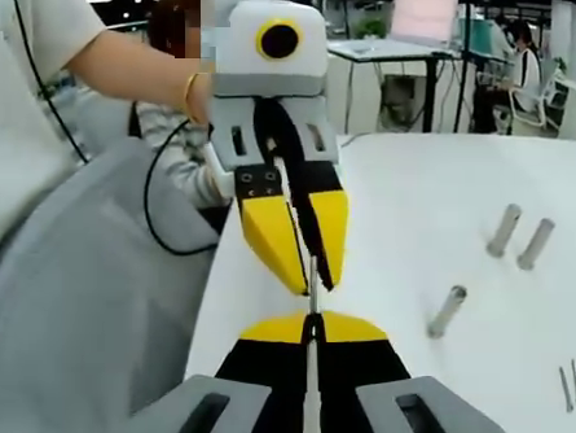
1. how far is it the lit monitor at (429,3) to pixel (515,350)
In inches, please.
About 29.7 in, straight-line.
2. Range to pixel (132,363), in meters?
About 0.217 m from the camera.
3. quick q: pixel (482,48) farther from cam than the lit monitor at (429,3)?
yes
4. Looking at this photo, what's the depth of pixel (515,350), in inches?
It's roughly 6.4 in from the lens.
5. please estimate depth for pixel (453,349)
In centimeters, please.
Close to 18.6 cm.
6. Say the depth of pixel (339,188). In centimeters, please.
13.9 cm.
